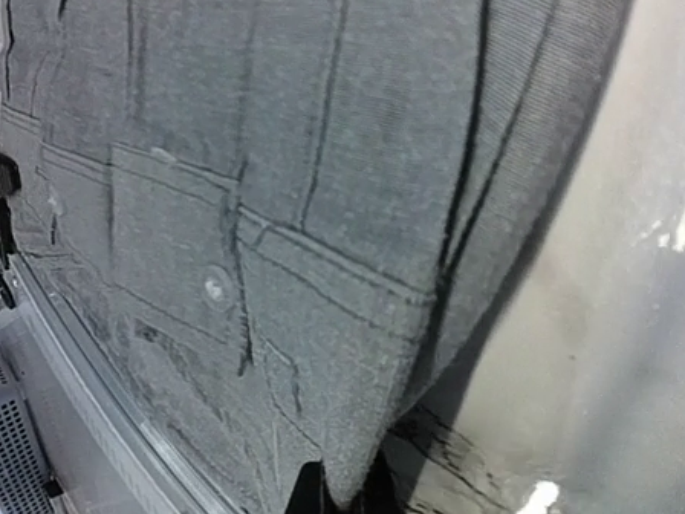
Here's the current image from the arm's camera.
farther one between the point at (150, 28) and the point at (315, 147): the point at (150, 28)
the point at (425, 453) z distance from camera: 10.5 centimeters
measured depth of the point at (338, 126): 9.1 centimeters
